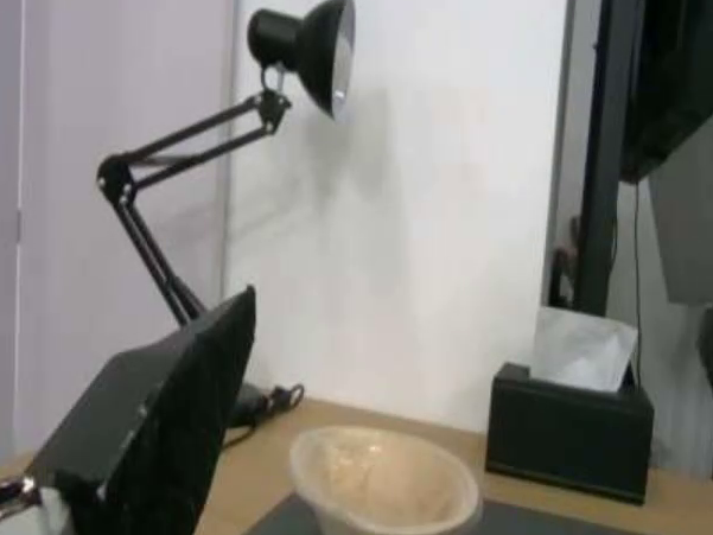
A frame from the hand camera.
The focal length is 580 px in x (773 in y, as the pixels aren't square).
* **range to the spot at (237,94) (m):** 1.026
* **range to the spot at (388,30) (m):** 0.936
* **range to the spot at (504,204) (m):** 0.869
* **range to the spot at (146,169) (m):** 0.895
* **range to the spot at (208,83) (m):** 1.012
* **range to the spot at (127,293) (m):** 1.072
